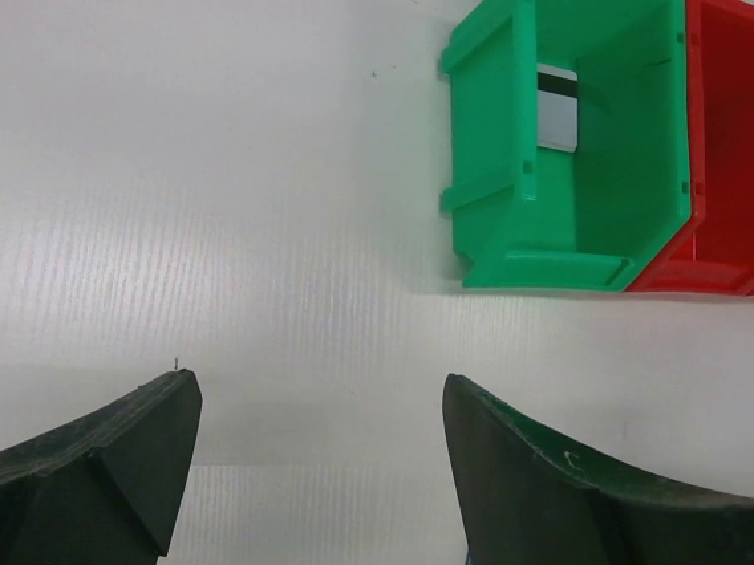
### After a 100 millimeters push forward along its pointing axis, is the end effector still shy of the red bin at pixel (x=713, y=251)? Yes or no?
yes

### I'm aiming for the red bin at pixel (x=713, y=251): left or right from here?
right

